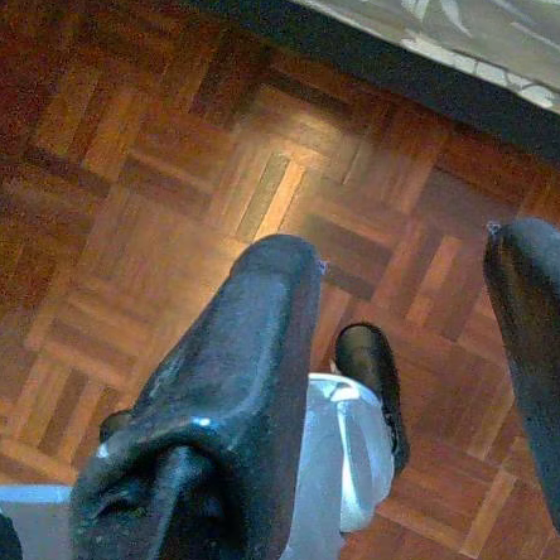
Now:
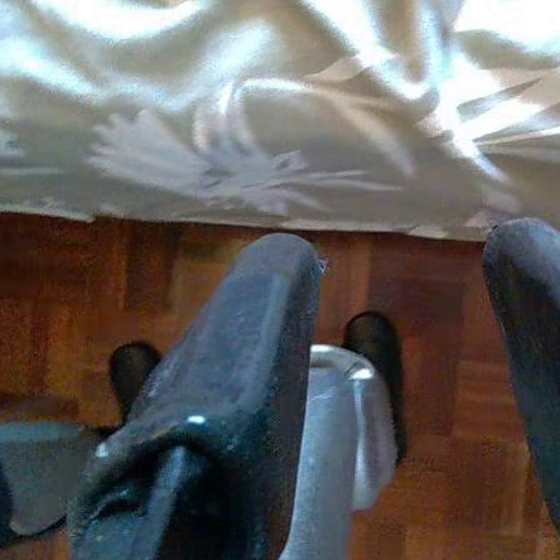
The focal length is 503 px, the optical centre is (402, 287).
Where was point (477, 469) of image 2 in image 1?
[456, 398]
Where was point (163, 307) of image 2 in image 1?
[213, 137]
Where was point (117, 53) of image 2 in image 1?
out of view
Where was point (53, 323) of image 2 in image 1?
[101, 115]
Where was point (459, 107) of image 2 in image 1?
out of view
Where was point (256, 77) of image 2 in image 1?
out of view
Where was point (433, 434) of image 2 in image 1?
[427, 350]
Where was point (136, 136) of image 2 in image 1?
out of view
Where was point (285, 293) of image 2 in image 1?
on the gripper
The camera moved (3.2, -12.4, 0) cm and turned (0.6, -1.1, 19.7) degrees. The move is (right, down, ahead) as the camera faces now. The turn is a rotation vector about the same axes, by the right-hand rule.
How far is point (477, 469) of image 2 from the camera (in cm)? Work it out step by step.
In image 1: (456, 398)
Lens distortion: small
Corrected for the turn = (456, 398) rotated by (-0.6, 1.1, -19.7) degrees = (501, 377)
Shift in y = 377 - 469 = -92 px
Pixels from centre = 377 - 287 = 90 px
Depth = (focal length · move down - pixels from centre · move ahead) / shift = (503 · (-12.4) - 90 · 0) / (-92) = (-6237.2 - 0) / (-92) = -6237.2 / (-92) = 67.8 cm
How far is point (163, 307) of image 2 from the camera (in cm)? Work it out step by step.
In image 1: (213, 137)
Lens distortion: small
Corrected for the turn = (213, 137) rotated by (-0.6, 1.1, -19.7) degrees = (186, 214)
Shift in y = 214 - 307 = -93 px
Pixels from centre = 214 - 287 = -73 px
Depth = (focal length · move down - pixels from centre · move ahead) / shift = (503 · (-12.4) - (-73) · 0) / (-93) = (-6237.2 - 0) / (-93) = -6237.2 / (-93) = 67.1 cm
